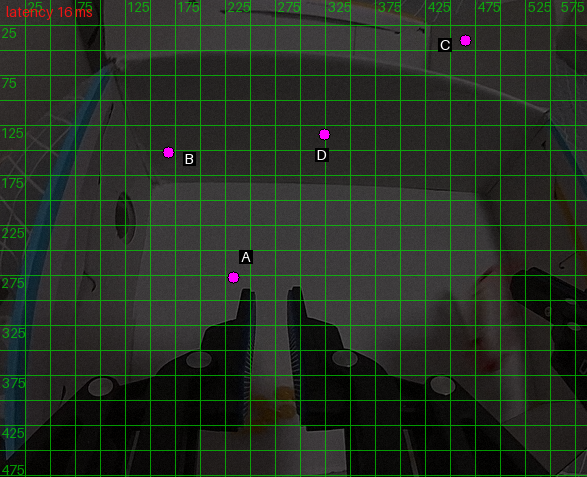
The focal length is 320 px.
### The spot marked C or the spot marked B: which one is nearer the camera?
spot marked B

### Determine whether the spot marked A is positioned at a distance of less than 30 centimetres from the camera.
Yes.

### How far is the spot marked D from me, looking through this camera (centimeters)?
21.5

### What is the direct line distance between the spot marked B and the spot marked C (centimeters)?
36.1

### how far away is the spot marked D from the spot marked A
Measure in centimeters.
11.9

